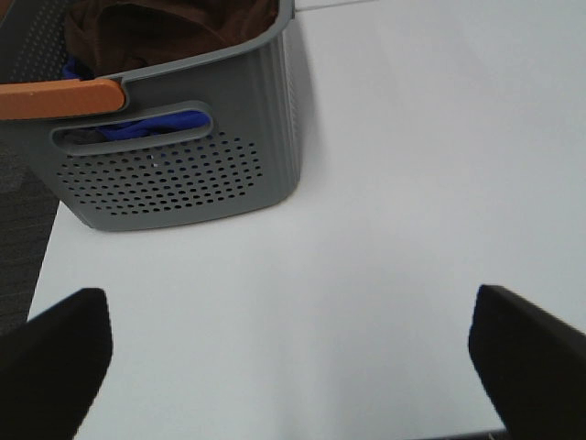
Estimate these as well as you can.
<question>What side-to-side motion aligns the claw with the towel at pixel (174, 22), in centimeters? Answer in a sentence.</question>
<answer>Centering the tool tip on the towel at pixel (174, 22) calls for a sideways translation of 12 centimeters to the left.</answer>
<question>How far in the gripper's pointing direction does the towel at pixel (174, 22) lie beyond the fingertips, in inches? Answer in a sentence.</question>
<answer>Counting only the direction the gripper points, the towel at pixel (174, 22) is ahead of the jaw tips by 17 inches.</answer>
